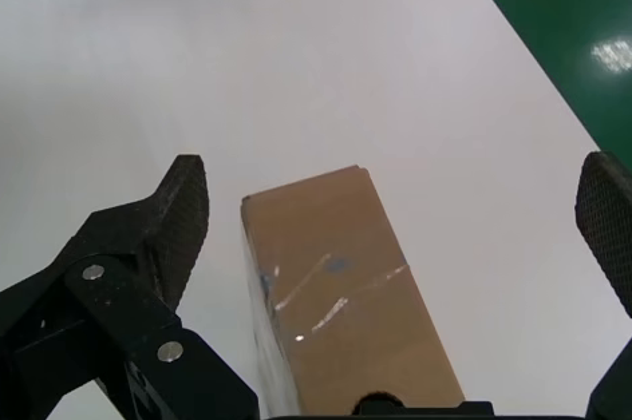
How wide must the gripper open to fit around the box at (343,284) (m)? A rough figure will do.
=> 0.05 metres
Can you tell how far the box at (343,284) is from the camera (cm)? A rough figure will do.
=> 20 centimetres
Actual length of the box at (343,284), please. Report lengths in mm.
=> 79 millimetres
